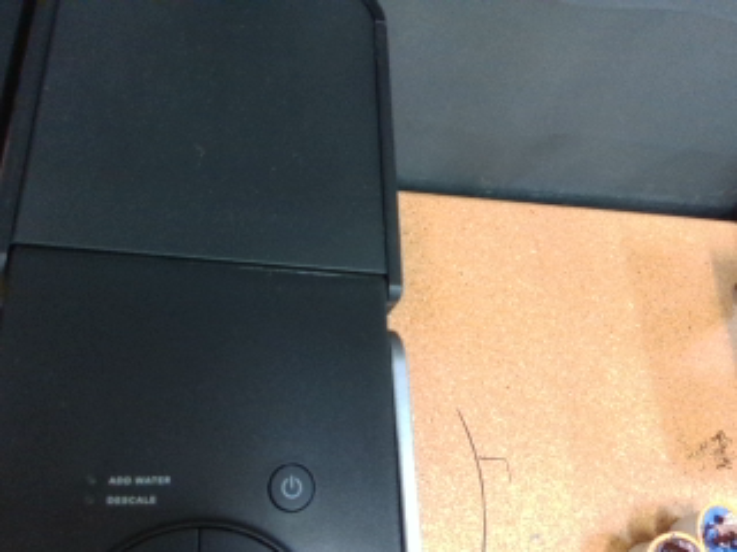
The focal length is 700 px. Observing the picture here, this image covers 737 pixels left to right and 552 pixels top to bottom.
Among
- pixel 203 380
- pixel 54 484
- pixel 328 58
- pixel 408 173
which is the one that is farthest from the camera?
pixel 408 173

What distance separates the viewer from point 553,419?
0.569 m

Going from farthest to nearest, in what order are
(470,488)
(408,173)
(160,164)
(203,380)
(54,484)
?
(408,173) > (470,488) > (160,164) > (203,380) > (54,484)

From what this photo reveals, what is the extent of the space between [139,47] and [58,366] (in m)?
0.110

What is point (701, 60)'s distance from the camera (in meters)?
0.556

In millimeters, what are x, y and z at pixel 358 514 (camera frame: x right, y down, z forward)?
(-6, 65, 192)

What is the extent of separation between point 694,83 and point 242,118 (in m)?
0.469

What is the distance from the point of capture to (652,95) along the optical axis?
0.583m

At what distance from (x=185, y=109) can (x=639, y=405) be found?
0.492 metres

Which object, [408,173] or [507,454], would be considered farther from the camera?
[408,173]

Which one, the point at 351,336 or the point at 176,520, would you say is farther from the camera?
the point at 351,336

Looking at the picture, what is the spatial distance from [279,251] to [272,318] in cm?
2.2

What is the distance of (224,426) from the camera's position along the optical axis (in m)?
0.191

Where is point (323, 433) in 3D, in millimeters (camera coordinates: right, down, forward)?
(-16, 44, 198)

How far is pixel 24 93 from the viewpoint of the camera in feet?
0.704

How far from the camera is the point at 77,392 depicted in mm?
184

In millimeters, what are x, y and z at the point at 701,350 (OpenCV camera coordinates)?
(290, 68, 643)

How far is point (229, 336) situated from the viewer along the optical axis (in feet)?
0.663

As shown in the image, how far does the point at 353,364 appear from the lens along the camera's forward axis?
21.0 cm

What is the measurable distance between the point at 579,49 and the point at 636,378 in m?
0.279

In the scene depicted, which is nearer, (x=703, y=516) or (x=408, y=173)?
(x=703, y=516)

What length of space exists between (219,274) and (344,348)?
43mm

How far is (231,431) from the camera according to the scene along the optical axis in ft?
0.626
